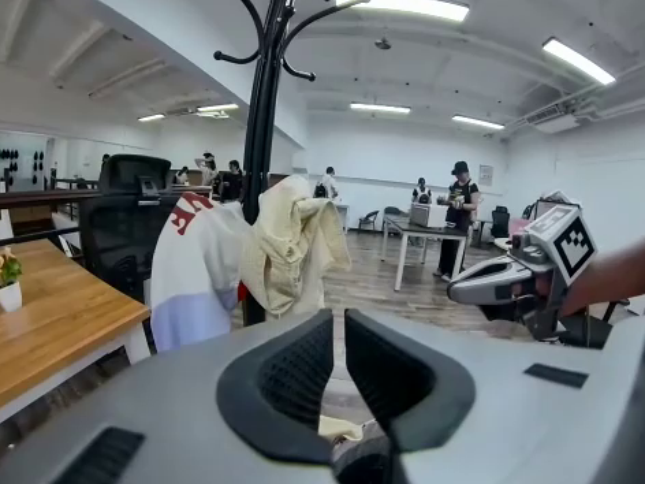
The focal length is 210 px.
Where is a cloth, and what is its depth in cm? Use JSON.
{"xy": [295, 241], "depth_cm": 31.8}
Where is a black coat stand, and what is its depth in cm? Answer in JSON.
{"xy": [258, 122], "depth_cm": 36.6}
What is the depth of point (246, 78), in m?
2.274
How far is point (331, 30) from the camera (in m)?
2.366
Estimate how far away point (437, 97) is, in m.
3.836
